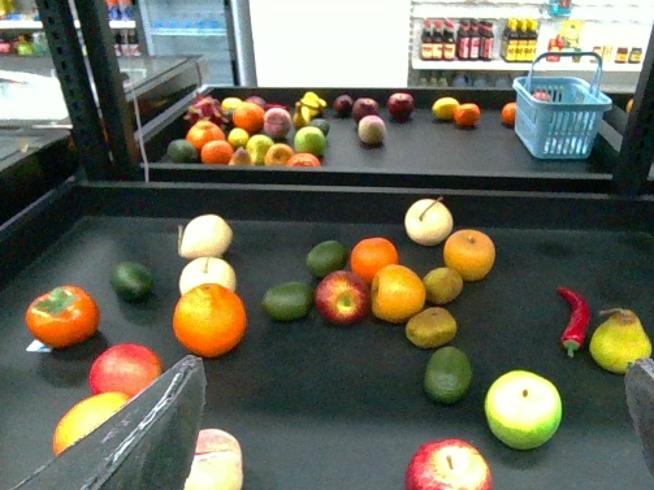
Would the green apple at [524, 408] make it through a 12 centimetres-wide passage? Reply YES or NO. YES
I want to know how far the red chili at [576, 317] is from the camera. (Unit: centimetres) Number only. 76.4
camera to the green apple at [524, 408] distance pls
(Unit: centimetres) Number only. 57.2
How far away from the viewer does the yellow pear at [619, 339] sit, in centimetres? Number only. 68.1
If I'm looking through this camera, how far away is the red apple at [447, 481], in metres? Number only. 0.487
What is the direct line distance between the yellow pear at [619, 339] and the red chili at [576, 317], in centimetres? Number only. 8.8
